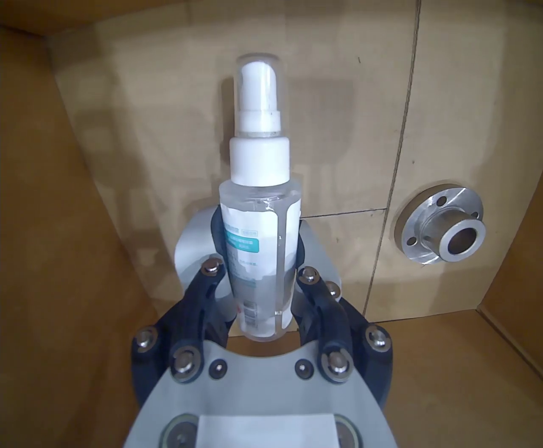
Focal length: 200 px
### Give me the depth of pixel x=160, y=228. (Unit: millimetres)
175

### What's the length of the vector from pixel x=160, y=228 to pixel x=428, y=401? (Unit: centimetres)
26.8

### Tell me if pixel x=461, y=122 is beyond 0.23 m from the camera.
No

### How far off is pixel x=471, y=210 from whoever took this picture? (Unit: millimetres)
152

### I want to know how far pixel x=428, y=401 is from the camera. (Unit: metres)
0.150

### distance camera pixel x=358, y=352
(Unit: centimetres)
6.9

